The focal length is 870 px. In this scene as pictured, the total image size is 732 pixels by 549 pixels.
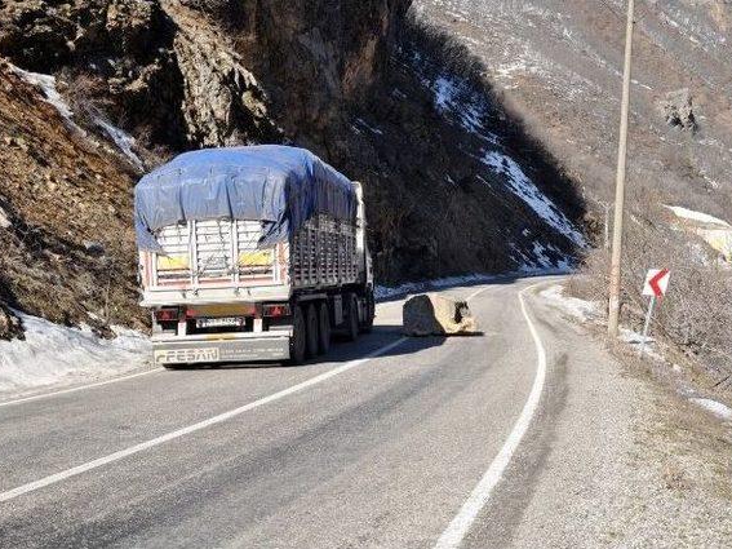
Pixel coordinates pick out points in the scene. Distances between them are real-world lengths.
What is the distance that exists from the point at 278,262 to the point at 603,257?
63.5 feet

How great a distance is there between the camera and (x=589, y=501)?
20.4 ft

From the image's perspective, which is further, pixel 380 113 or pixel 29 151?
pixel 380 113

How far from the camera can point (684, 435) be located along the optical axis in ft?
29.1

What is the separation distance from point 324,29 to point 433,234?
53.3 ft

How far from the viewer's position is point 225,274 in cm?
1368

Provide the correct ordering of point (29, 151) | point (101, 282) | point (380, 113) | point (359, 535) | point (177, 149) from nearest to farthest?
point (359, 535), point (101, 282), point (29, 151), point (177, 149), point (380, 113)

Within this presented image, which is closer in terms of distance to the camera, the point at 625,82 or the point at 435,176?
the point at 625,82

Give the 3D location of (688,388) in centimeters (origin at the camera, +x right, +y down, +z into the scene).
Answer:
(492, 173, 1338)

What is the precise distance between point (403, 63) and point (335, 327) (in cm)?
6021

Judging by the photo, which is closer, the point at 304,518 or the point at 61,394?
the point at 304,518

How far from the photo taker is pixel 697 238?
41.7 meters

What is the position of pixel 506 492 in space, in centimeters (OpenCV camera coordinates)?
(102, 158, 635)

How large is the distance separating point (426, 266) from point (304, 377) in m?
42.0

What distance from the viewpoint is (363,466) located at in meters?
7.12

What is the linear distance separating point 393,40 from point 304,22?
82.1ft

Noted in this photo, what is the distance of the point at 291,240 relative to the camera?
1382 cm

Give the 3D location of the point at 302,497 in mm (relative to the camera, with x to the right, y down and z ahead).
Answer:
(-446, 1576, 6165)

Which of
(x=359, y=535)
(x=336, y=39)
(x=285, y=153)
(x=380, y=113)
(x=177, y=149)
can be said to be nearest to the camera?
(x=359, y=535)

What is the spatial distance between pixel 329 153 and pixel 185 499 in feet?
127

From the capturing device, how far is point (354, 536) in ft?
17.5

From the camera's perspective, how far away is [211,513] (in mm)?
5738

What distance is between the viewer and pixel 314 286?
15.4 meters
